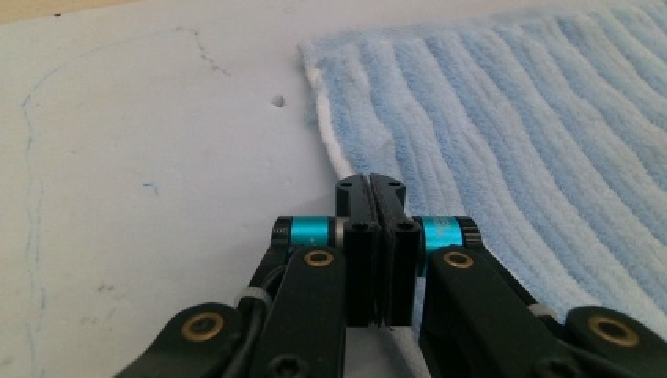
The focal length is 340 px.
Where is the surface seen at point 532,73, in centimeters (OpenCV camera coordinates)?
(9.5, -5.4, 16.0)

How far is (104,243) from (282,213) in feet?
0.18

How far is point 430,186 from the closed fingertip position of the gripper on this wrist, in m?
0.03

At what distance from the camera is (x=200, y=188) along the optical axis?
0.12 meters

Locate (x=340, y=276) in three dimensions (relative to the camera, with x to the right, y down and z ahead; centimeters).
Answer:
(0.2, 1.6, 6.3)

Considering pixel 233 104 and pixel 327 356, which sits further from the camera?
pixel 233 104

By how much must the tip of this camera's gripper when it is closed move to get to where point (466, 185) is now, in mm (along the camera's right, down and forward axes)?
(38, -8, 11)

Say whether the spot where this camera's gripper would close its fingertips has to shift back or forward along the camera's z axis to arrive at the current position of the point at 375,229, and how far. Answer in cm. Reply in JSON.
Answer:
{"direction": "back", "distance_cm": 3.7}

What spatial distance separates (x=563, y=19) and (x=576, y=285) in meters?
0.16

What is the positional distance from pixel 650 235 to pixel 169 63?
0.651ft

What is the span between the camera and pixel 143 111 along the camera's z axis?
0.14m

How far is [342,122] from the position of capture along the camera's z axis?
0.449 ft

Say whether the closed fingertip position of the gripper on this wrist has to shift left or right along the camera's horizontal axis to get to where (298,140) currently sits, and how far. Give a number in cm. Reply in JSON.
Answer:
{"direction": "left", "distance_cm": 2.4}

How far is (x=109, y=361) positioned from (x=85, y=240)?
3.9 centimetres

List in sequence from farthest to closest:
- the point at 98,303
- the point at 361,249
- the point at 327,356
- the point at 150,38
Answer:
the point at 150,38, the point at 98,303, the point at 361,249, the point at 327,356

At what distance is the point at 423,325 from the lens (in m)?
0.07

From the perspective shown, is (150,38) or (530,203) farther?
(150,38)

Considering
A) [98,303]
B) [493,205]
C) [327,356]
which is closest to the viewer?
[327,356]

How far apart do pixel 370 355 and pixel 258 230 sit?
1.97 inches

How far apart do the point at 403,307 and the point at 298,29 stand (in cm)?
14.4

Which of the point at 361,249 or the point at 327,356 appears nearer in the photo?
the point at 327,356

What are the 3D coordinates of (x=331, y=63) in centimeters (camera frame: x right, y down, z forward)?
(0.0, -5.7, 15.6)

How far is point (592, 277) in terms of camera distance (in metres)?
0.11

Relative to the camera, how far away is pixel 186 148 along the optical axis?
0.415ft

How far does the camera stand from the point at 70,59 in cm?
15.0

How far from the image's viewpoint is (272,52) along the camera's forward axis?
158 millimetres

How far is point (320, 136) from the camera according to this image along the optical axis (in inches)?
5.22
